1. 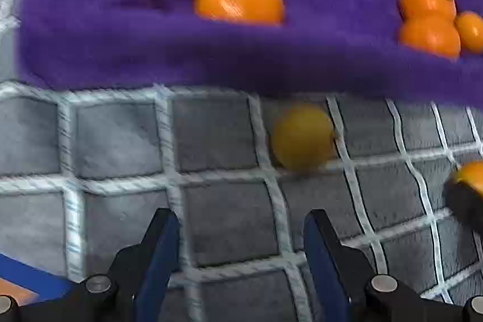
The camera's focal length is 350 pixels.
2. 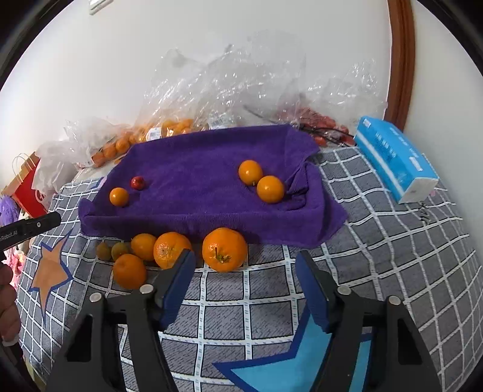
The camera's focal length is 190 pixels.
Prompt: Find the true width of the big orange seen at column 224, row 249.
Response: 42 mm

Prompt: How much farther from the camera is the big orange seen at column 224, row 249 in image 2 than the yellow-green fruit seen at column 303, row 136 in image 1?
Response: 22 mm

